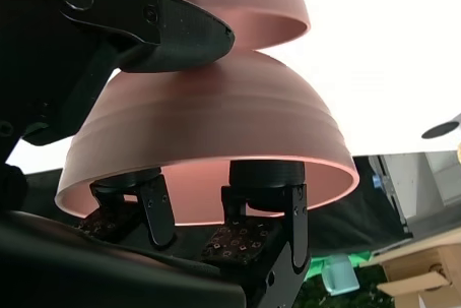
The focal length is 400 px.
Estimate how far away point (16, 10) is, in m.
0.068
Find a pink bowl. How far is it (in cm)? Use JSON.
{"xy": [241, 108], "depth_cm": 11.9}
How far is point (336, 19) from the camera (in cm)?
34.2
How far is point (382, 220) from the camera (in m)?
1.066
